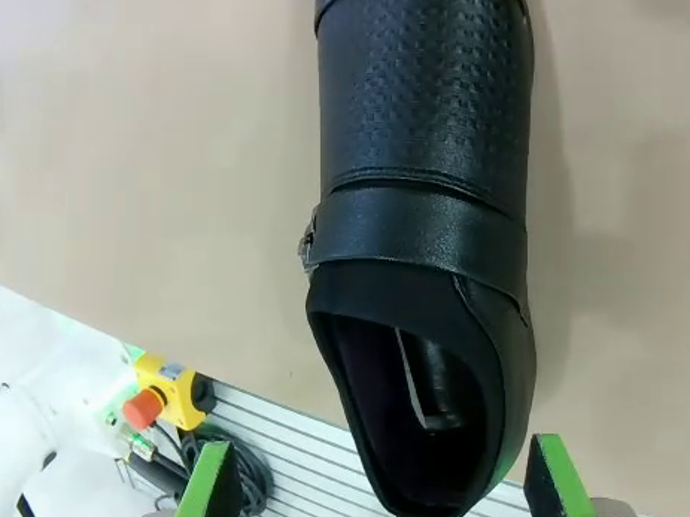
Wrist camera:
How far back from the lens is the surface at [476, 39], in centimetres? 15.9
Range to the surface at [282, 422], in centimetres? 59.0
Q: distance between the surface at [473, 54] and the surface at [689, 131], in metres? 0.093
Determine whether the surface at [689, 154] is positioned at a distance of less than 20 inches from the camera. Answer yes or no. Yes
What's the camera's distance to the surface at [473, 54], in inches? 6.2
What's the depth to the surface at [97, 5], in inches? 11.3
